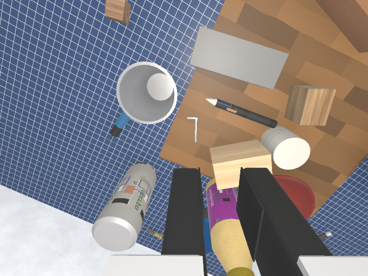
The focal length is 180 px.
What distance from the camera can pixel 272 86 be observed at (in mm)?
235

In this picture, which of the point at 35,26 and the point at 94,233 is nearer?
the point at 94,233

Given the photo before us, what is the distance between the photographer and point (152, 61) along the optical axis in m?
0.262

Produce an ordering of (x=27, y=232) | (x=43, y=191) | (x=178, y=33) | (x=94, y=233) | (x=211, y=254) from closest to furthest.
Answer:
(x=94, y=233) < (x=178, y=33) < (x=43, y=191) < (x=211, y=254) < (x=27, y=232)

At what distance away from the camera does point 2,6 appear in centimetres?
24.5

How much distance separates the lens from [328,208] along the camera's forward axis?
0.340 m

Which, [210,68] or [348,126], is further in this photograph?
[348,126]

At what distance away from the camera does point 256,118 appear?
270 millimetres

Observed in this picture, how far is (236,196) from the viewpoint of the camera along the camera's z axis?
0.280 m

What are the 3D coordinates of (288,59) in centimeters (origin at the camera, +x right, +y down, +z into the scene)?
(14.6, -10.8, 25.1)

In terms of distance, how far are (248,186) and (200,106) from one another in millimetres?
223

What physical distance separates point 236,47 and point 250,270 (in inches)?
9.88

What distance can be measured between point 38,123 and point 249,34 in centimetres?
35.8

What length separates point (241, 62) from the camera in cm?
22.7

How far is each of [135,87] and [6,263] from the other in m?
0.495

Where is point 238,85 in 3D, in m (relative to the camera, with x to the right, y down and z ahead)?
(0.081, -0.078, 0.266)

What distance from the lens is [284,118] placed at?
280 millimetres
